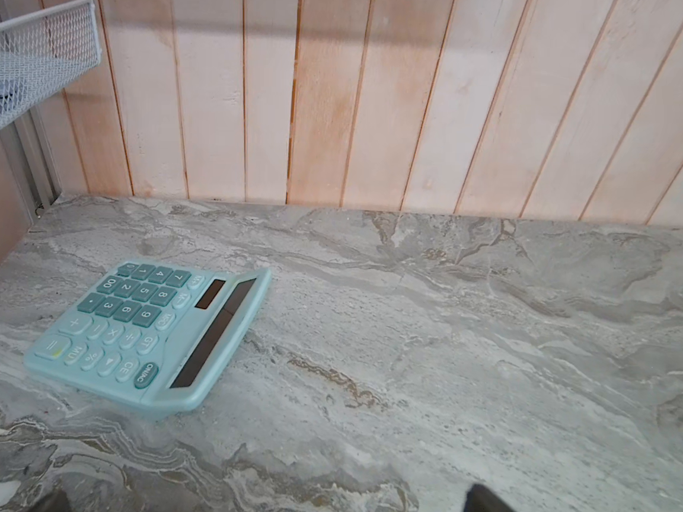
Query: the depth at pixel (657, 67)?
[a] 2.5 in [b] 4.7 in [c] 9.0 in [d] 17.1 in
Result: d
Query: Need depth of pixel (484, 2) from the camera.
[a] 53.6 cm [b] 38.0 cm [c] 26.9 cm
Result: b
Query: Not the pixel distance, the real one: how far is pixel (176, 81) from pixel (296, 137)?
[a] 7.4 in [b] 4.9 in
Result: b
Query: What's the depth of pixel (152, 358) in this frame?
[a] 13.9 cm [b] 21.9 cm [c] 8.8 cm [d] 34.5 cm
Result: b
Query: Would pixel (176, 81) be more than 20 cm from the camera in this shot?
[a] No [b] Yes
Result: b
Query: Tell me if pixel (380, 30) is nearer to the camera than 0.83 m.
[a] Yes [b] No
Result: a
